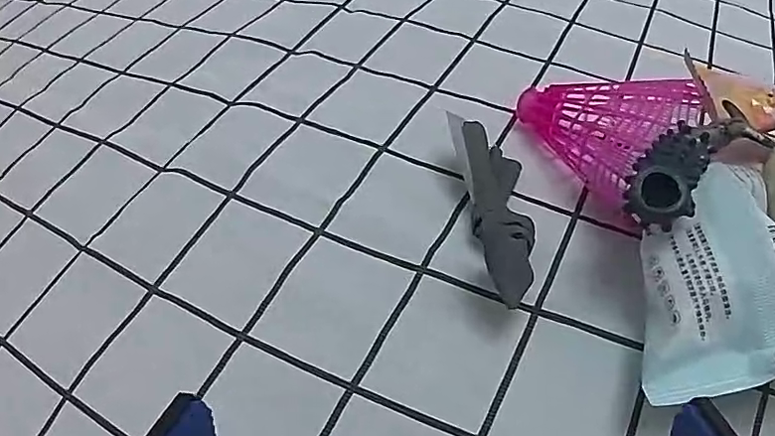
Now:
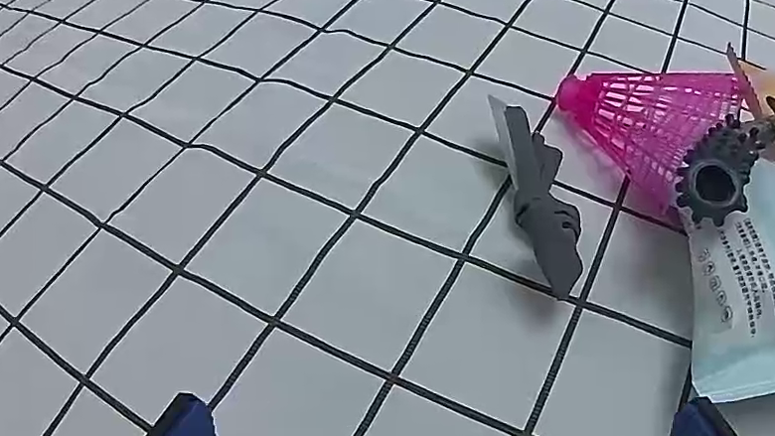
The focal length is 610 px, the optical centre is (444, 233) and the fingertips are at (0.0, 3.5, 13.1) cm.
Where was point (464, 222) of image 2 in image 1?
[424, 235]
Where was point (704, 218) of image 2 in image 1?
[652, 224]
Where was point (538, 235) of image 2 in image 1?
[490, 246]
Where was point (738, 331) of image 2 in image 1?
[687, 334]
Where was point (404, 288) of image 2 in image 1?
[365, 301]
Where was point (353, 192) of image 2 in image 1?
[317, 210]
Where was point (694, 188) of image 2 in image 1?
[640, 195]
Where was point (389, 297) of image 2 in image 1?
[351, 310]
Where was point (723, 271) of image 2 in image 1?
[672, 276]
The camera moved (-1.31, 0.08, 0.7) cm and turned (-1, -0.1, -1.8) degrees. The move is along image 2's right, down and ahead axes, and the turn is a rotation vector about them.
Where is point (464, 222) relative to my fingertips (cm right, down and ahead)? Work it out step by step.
In image 1: (424, 235)
Lens distortion: small
Without the rotation = (424, 235) rotated by (1, 0.1, 1.8) degrees = (425, 224)
Disparity in x = 425 - 464 = -39 px
Pixels from centre = 425 - 444 = -19 px
Depth = (focal length * move right - pixels from centre * move ahead) / disparity = (610 * (-1.31) - (-19) * 0.7) / (-39) = (-799.1 - (-13.3)) / (-39) = -785.8 / (-39) = 20.1 cm
Right of the camera = (x - centre x) * depth / focal length = (464 - 444) * 20.1 / 610 = 0.7 cm
Down from the camera = (y - centre y) * depth / focal length = (222 - 233) * 20.1 / 610 = -0.4 cm
Offset = (right, down, depth) - fingertips = (0.7, -0.4, 20.1) - (0.0, 3.5, 13.1) = (0.7, -3.9, 7.0) cm
Between the fingers? no
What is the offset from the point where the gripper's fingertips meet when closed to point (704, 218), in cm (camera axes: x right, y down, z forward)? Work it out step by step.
In image 1: (652, 224)
Lens distortion: too large to triangulate
Estimated depth ~ 16.7 cm
Right of the camera ~ 7.6 cm
Down from the camera ~ -0.5 cm
Offset = (right, down, depth) - fingertips = (7.6, -0.5, 16.7) - (0.0, 3.5, 13.1) = (7.6, -4.0, 3.6) cm
Between the fingers? no
